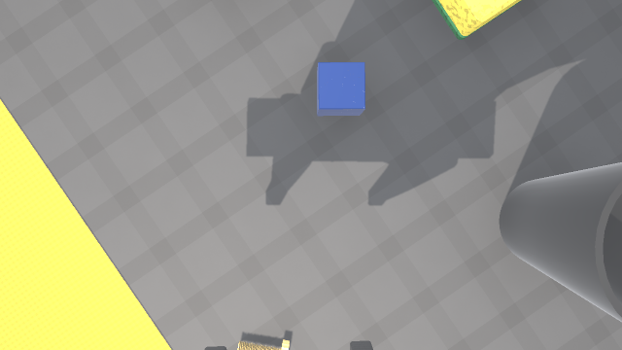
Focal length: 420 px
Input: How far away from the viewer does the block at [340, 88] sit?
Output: roughly 22.9 cm
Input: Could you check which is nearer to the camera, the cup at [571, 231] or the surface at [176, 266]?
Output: the cup at [571, 231]
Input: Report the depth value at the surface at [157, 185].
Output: roughly 25.3 cm
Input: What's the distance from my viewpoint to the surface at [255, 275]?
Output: roughly 25.4 cm
